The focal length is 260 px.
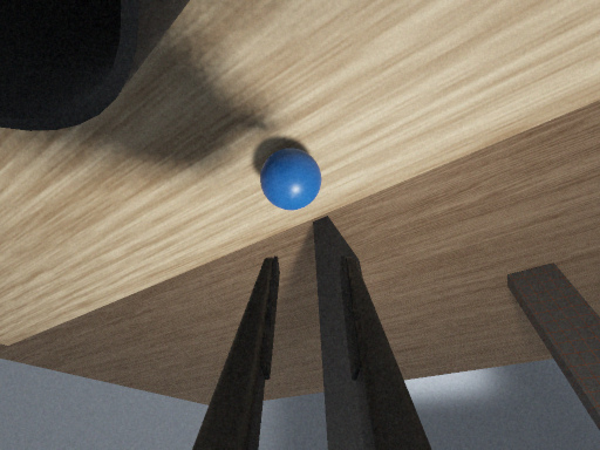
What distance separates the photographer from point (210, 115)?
0.524 feet

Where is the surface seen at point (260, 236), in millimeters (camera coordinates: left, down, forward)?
(36, 10, 240)

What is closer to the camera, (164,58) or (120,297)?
(164,58)

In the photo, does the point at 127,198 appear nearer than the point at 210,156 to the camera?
No

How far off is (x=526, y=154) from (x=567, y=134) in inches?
5.50

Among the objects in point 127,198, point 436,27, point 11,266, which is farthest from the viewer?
point 11,266

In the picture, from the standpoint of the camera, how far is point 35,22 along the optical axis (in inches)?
3.26

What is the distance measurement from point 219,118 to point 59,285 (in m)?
0.293

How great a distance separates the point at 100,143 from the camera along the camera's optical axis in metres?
0.172

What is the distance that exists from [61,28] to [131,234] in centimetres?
18.2

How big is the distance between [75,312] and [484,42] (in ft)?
1.608

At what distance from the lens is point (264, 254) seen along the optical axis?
1.575m

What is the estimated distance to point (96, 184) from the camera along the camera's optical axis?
19.6 cm

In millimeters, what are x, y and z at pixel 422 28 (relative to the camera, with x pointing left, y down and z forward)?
(-61, -98, 130)

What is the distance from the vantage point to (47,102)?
0.067 meters

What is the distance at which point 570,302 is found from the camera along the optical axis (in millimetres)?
1511

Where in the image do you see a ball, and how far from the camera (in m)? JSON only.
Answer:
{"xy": [291, 178], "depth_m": 0.151}

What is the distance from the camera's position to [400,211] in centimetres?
133.0
